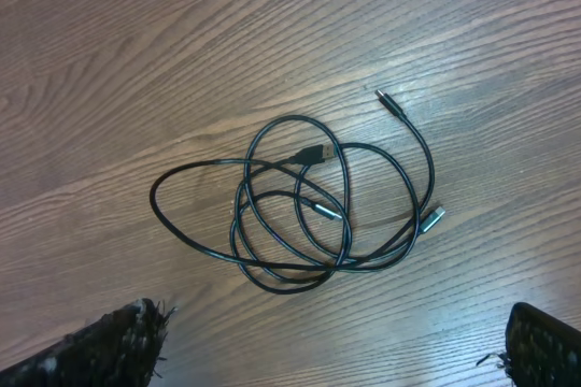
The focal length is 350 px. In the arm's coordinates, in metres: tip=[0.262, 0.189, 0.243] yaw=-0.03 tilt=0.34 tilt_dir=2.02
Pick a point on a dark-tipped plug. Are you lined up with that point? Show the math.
Dark-tipped plug: pixel (386, 99)
Spot straight below the gripper: (381, 194)
Offset right in the picture ~ 0.003 m
Offset up in the picture ~ 0.089 m
Picture right, in the arm's axes = (cos(yaw), sin(yaw)) = (cos(-0.03), sin(-0.03)) = (1.000, -0.030)
Picture up, in the arm's axes = (-sin(yaw), cos(yaw)) = (0.030, 1.000)
Move = offset right * picture right + offset up * picture up = 0.003 * (1.000, -0.030) + 0.089 * (0.030, 1.000) = (0.006, 0.089) m
Goal = tip + move = (0.262, 0.189) + (0.006, 0.089) = (0.268, 0.278) m
Length of the move = sqrt(0.006**2 + 0.089**2) = 0.089 m
Lined up (within 0.02 m)? 0.089 >= 0.02, so no
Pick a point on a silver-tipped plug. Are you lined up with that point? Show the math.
Silver-tipped plug: pixel (430, 218)
Spot straight below the gripper: (381, 194)
Offset right in the picture ~ 0.048 m
Offset up in the picture ~ -0.021 m
Picture right, in the arm's axes = (cos(yaw), sin(yaw)) = (cos(-0.03), sin(-0.03)) = (1.000, -0.030)
Picture up, in the arm's axes = (-sin(yaw), cos(yaw)) = (0.030, 1.000)
Move = offset right * picture right + offset up * picture up = 0.048 * (1.000, -0.030) + (-0.021) * (0.030, 1.000) = (0.047, -0.022) m
Goal = tip + move = (0.262, 0.189) + (0.047, -0.022) = (0.309, 0.167) m
Length of the move = sqrt(0.047**2 + (-0.022)**2) = 0.052 m
Lined up (within 0.02 m)? 0.052 >= 0.02, so no
